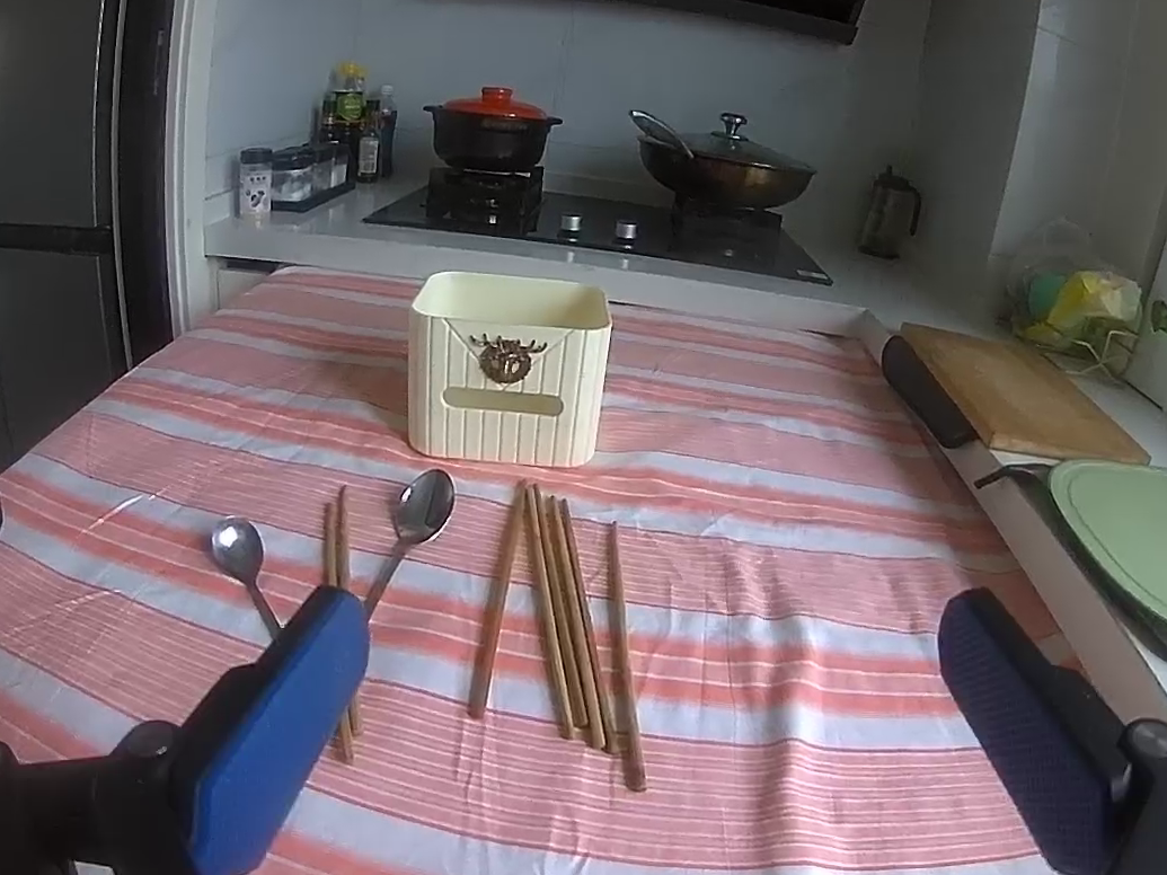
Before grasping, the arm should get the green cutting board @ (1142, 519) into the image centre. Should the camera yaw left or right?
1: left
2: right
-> 2
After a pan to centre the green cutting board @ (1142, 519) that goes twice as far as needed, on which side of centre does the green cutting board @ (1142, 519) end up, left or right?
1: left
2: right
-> 1
